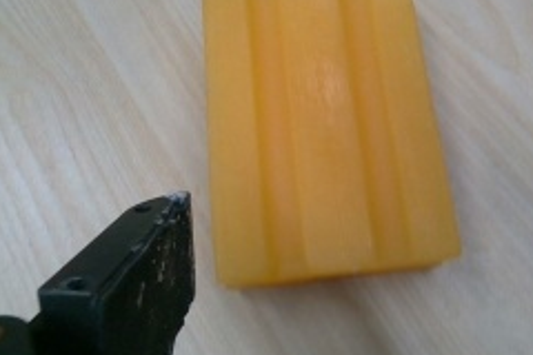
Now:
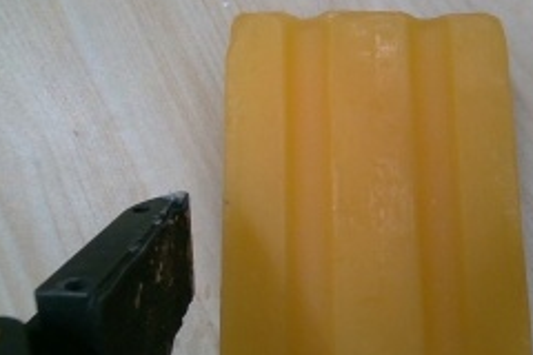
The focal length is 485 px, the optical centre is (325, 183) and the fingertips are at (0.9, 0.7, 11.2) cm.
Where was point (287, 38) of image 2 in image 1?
out of view
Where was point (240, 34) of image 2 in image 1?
out of view
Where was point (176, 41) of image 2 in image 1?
[163, 11]
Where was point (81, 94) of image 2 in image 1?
[89, 53]
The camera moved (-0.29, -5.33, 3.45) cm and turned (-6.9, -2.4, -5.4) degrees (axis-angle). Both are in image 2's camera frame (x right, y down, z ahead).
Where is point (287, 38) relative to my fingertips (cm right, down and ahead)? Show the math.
In image 1: out of view, so can't triangulate
Depth by eye ≈ 12.2 cm
Right of the camera = (x - centre x) × depth / focal length = (287 - 325) × 12.2 / 485 = -1.0 cm
Down from the camera = (y - centre y) × depth / focal length = (38 - 183) × 12.2 / 485 = -3.6 cm
Offset = (right, down, depth) - fingertips = (-1.0, -3.6, 12.2) - (0.9, 0.7, 11.2) = (-1.9, -4.3, 1.0) cm
Between the fingers? no
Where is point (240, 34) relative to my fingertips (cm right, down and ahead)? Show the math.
In image 1: out of view, so can't triangulate
Depth by eye ≈ 12.2 cm
Right of the camera = (x - centre x) × depth / focal length = (240 - 325) × 12.2 / 485 = -2.1 cm
Down from the camera = (y - centre y) × depth / focal length = (34 - 183) × 12.2 / 485 = -3.7 cm
Offset = (right, down, depth) - fingertips = (-2.1, -3.7, 12.2) - (0.9, 0.7, 11.2) = (-3.0, -4.4, 1.0) cm
Between the fingers? no
